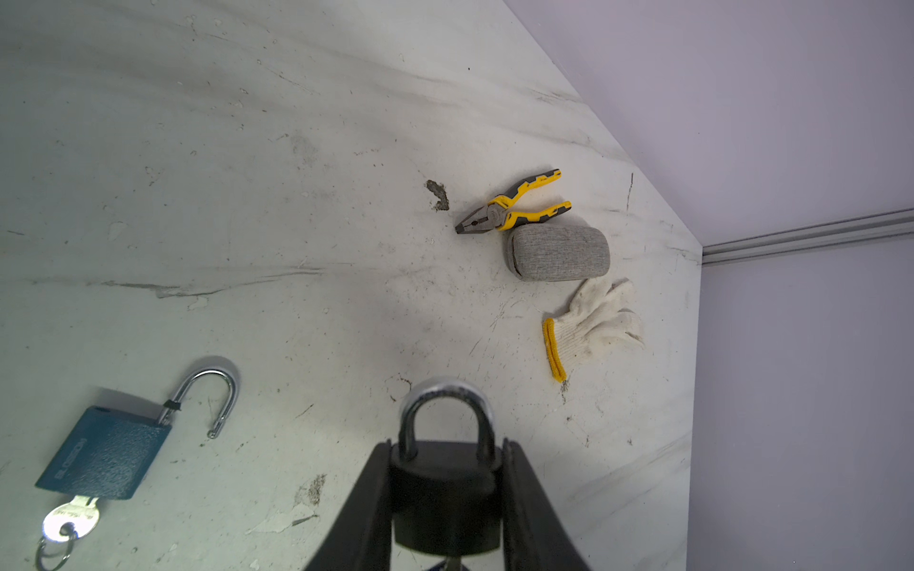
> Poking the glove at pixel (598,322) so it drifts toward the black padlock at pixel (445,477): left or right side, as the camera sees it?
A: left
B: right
B
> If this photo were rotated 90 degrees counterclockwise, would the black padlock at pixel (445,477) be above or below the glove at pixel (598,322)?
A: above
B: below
B
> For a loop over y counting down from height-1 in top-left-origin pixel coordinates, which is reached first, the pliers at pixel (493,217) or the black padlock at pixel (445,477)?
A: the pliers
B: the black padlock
B
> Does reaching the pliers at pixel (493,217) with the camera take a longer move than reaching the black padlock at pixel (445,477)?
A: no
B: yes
B
